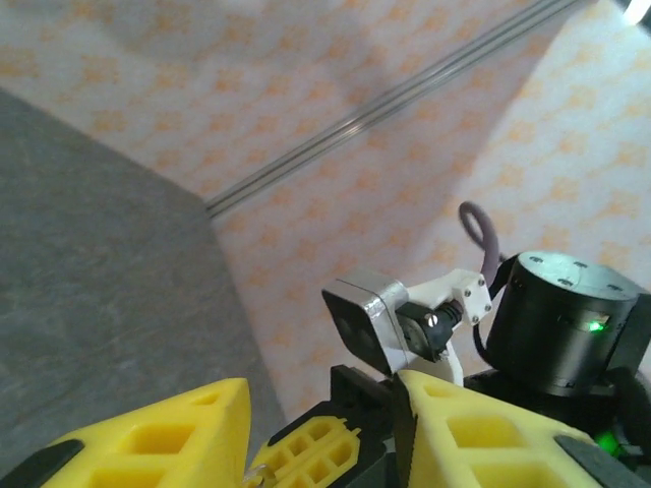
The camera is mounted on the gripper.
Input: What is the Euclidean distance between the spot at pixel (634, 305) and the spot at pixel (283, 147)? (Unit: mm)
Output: 761 millimetres
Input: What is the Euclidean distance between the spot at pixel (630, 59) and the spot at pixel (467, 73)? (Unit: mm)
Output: 290 millimetres
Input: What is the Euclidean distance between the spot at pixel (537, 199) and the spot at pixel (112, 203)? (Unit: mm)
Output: 736 millimetres
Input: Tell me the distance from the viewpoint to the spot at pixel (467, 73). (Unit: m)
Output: 0.842 metres
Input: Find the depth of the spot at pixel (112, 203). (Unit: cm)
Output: 58.7 centimetres
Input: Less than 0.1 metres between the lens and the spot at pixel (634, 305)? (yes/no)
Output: No
